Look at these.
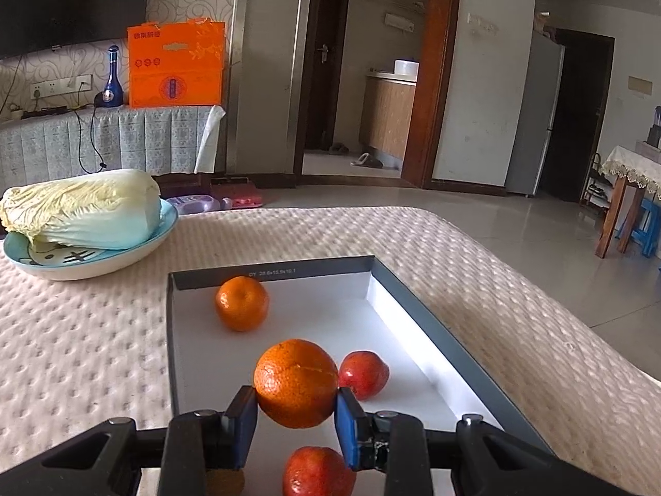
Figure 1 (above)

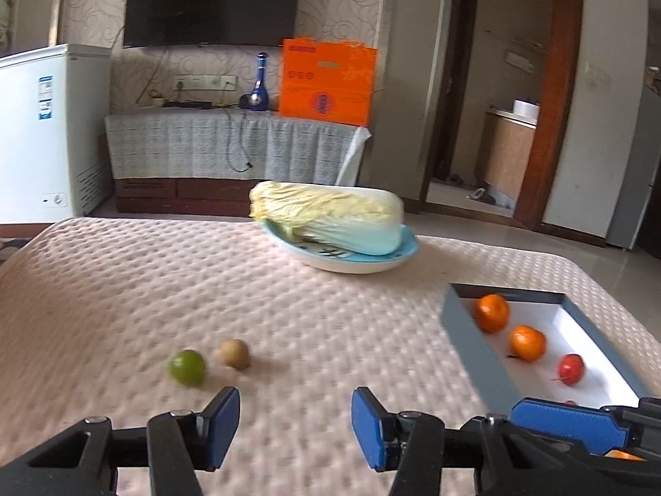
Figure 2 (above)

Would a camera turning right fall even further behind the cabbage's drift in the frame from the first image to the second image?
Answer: No
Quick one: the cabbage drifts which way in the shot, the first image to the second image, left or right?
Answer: Right
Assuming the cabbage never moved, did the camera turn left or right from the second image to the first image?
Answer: Right
